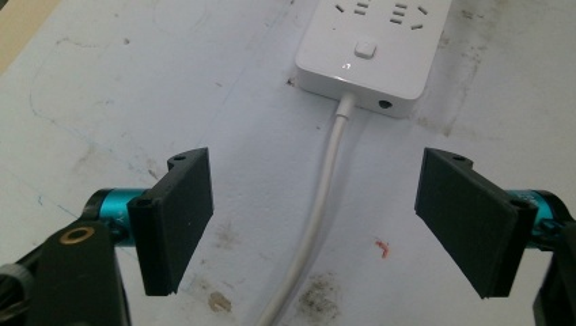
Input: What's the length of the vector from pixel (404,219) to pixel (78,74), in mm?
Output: 286 mm
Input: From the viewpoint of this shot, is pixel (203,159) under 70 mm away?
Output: No
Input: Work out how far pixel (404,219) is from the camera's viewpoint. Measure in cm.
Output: 18.6 cm
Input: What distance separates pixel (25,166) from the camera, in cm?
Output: 23.2 cm
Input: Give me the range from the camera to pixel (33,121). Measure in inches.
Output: 9.6 in
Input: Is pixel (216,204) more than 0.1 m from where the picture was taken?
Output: Yes
